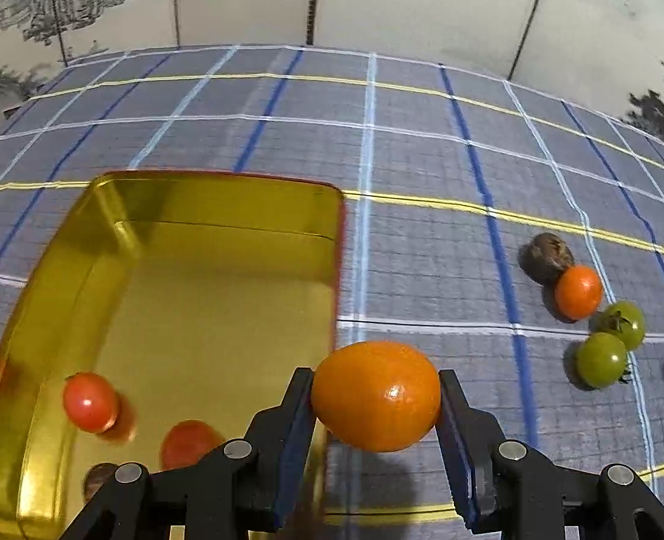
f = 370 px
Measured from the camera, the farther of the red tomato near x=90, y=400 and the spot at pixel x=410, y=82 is the spot at pixel x=410, y=82.
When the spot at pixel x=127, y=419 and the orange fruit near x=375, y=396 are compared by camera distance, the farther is the spot at pixel x=127, y=419.
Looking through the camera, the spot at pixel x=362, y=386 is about 3.8 inches away.
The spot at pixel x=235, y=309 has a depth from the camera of 8.4 inches.
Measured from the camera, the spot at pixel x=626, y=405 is 7.1 inches away.
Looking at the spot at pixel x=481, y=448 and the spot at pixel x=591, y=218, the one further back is the spot at pixel x=591, y=218.
